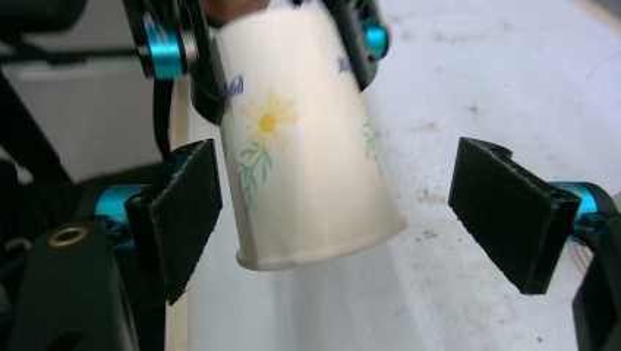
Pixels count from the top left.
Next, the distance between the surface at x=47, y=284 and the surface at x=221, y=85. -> 7.2 cm.
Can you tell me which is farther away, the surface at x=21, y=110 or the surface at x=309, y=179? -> The surface at x=21, y=110.
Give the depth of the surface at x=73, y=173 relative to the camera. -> 95.6 cm.
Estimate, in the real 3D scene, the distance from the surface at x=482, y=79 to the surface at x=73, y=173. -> 109.7 cm.
